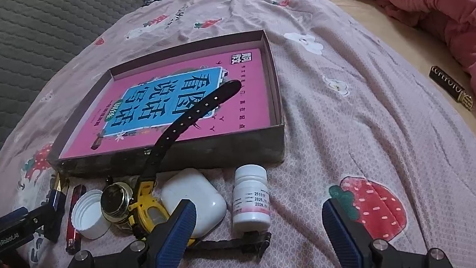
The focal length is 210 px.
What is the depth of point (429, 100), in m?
0.220
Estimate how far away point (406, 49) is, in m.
0.341
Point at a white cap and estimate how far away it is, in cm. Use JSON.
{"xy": [88, 220], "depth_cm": 15.0}
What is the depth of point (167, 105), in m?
0.246
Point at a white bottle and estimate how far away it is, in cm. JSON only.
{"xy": [249, 200], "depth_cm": 14.5}
